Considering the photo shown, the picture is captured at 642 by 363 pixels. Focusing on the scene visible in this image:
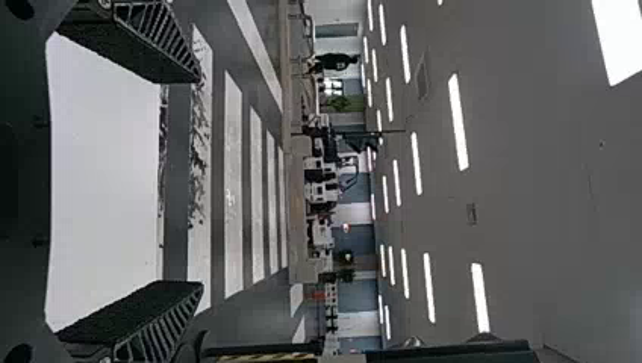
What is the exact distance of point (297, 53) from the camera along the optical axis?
24.655 feet

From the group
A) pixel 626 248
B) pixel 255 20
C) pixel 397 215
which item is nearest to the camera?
pixel 626 248

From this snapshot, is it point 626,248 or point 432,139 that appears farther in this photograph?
point 432,139

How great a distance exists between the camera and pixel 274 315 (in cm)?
490.9

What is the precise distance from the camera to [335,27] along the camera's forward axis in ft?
42.632

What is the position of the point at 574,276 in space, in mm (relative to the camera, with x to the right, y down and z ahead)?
(1746, 676, 2290)

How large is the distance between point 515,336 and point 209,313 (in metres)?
2.827

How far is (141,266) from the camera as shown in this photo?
55.8cm

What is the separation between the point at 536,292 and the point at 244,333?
2.808 m

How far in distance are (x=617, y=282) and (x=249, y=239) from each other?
10.705 ft

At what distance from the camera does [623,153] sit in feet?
6.008

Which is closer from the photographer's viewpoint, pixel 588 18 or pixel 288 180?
pixel 588 18

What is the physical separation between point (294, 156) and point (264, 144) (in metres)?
2.426

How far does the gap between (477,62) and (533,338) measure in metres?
2.807

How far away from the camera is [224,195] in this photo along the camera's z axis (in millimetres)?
3135

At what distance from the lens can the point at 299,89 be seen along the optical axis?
8.516 m

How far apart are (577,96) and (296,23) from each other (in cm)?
676.4

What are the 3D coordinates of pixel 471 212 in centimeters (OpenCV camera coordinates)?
(176.0, 39.3, 396.9)

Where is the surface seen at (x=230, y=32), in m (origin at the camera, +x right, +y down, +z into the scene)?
(-1.054, -1.637, 3.621)

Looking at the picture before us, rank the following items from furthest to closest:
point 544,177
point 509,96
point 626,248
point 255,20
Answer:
point 255,20
point 509,96
point 544,177
point 626,248

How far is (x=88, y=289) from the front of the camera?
0.438 meters

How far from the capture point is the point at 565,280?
7.836ft

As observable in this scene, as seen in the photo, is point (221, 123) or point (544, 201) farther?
point (221, 123)
